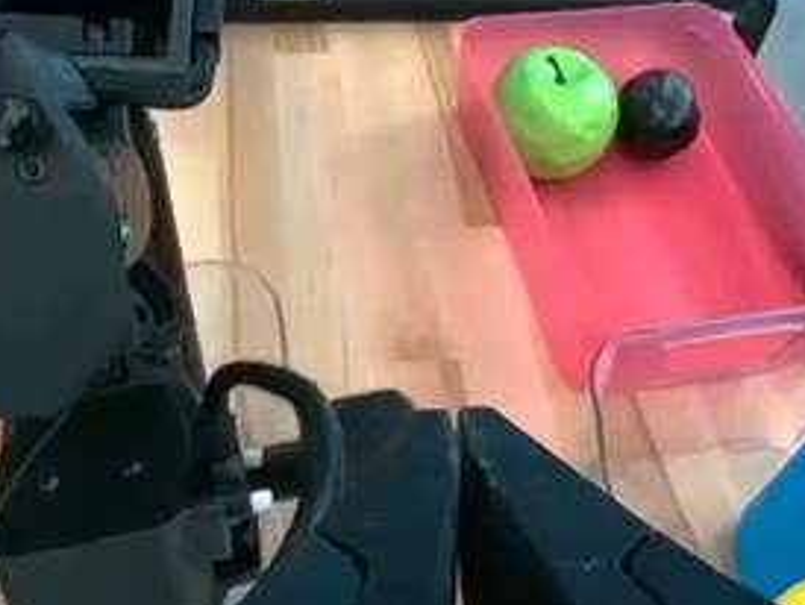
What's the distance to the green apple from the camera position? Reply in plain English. The depth of the green apple is 56.8 centimetres.
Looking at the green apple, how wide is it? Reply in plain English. For the green apple, the width is 7.1 centimetres.
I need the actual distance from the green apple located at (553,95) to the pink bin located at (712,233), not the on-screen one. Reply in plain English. The distance from the green apple located at (553,95) to the pink bin located at (712,233) is 13.9 centimetres.
